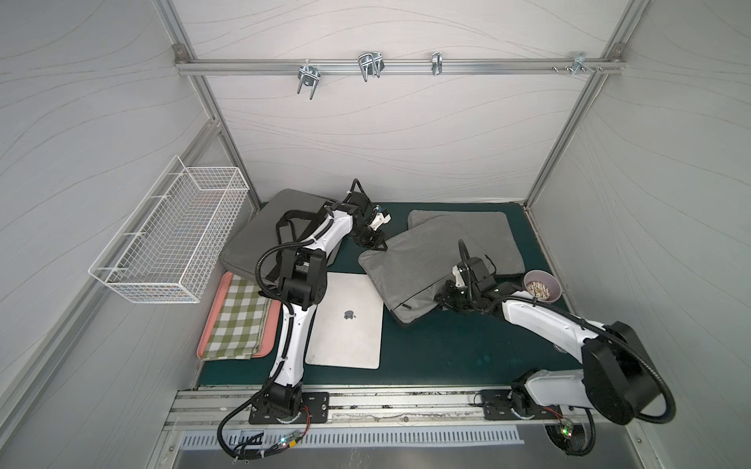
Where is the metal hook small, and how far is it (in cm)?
(436, 66), 79.8 cm
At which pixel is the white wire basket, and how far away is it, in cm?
(169, 249), 69.7 cm
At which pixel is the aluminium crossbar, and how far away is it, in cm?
(184, 65), 77.9 cm
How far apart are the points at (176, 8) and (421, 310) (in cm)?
104.0
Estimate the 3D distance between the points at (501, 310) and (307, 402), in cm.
55.3
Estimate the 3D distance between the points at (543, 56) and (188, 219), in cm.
109.1
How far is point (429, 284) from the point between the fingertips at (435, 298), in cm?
4.5
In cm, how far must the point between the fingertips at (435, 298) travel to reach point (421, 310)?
6.3
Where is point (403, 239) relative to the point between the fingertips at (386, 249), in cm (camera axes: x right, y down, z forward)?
6.2, -3.5, 2.1
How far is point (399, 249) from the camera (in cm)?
100.0
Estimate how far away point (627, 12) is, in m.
0.740
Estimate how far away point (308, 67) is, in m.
0.789
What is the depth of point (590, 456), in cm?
69.4
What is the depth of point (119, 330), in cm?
60.1
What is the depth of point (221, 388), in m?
0.803
